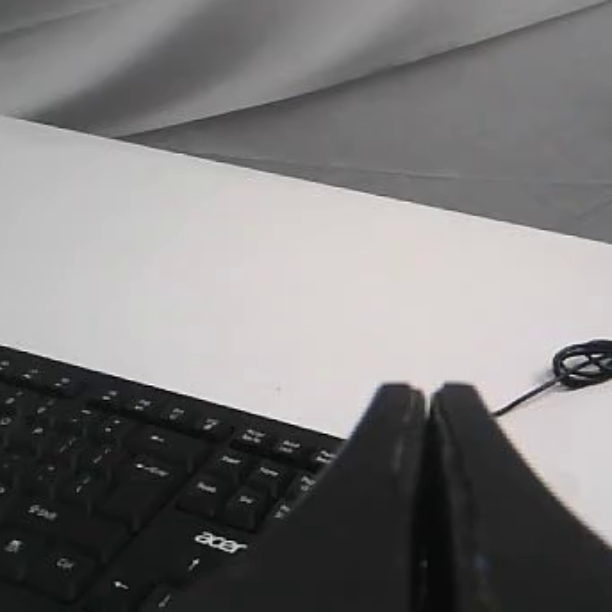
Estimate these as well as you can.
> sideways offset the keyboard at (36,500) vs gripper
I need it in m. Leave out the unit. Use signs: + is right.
-0.160
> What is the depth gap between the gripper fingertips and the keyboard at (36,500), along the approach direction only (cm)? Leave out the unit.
21.7
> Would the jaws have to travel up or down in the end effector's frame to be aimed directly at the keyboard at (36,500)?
down
